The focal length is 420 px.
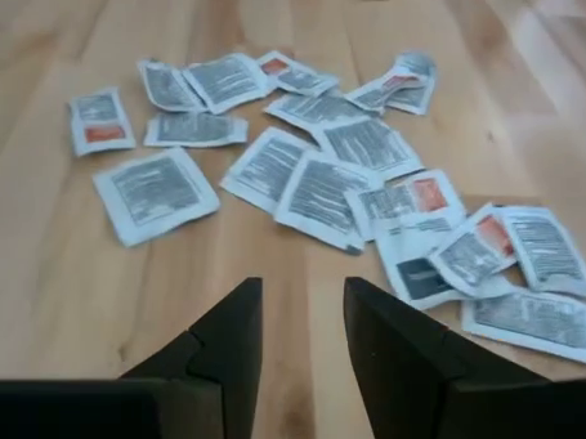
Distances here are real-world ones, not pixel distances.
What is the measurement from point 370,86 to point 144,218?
0.578 feet

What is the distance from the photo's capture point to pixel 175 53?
30.4 cm

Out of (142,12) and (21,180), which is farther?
(142,12)

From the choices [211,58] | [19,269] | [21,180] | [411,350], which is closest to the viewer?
[411,350]

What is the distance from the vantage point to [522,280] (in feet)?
0.678

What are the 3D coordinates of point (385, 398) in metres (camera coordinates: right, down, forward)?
(0.018, 0.034, 0.080)

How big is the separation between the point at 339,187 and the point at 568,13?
314 mm

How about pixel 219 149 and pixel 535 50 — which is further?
pixel 535 50

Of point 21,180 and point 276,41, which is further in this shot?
point 276,41

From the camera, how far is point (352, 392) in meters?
0.168

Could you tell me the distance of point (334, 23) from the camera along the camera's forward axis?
346mm

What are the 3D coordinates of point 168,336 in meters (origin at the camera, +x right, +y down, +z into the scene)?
(-0.054, 0.050, 0.175)

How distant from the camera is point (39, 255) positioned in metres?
0.192

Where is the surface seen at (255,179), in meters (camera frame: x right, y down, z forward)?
(-0.021, -0.022, 0.229)

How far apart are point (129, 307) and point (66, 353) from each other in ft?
0.101

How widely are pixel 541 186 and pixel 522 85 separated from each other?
10.0 centimetres

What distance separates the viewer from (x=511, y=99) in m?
0.299

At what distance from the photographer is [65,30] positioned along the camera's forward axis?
12.31 inches

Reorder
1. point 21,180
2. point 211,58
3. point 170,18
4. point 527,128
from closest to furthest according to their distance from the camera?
point 21,180 → point 527,128 → point 211,58 → point 170,18

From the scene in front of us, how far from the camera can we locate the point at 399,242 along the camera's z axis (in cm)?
20.9

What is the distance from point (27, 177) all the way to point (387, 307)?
8.57 inches

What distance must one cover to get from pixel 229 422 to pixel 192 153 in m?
0.199

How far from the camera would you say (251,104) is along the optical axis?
274 mm
